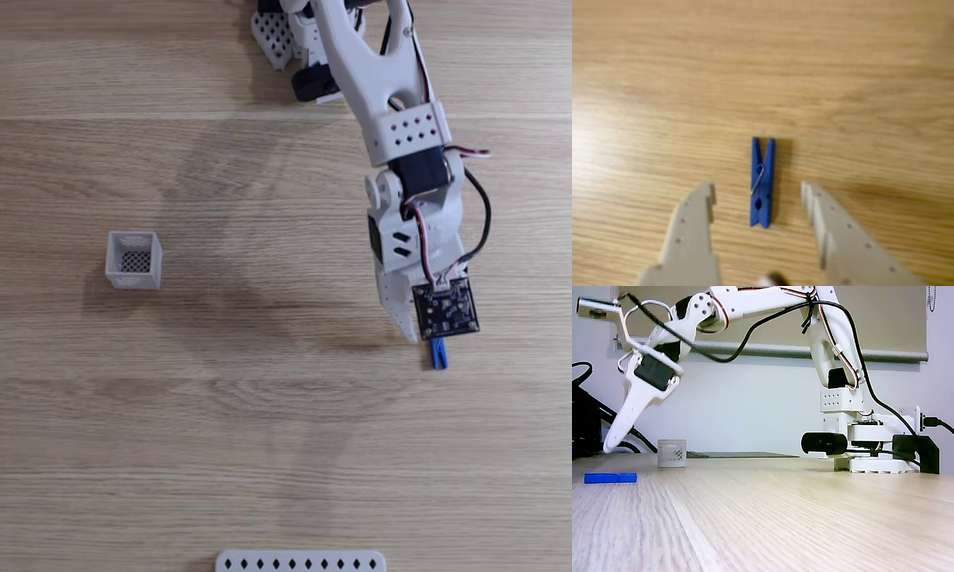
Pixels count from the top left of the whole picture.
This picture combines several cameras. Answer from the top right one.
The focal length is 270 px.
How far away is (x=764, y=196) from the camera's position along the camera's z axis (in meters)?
0.155

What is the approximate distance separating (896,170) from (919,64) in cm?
7.1

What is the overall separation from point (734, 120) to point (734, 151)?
0.063 feet

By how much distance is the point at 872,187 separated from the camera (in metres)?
0.149

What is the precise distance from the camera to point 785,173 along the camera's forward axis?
0.525 feet

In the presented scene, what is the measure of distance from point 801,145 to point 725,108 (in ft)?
0.172

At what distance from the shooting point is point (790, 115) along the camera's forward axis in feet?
0.534

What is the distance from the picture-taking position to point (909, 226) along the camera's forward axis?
0.466ft

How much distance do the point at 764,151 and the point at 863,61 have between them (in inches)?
3.30

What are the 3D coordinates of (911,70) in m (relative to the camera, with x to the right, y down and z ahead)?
(0.099, -0.042, 0.149)

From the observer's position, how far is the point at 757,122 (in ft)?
0.543

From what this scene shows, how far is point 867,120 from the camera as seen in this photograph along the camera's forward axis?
15.3 cm

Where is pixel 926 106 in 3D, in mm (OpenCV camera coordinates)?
(108, -18, 146)

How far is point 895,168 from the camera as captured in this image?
147 mm
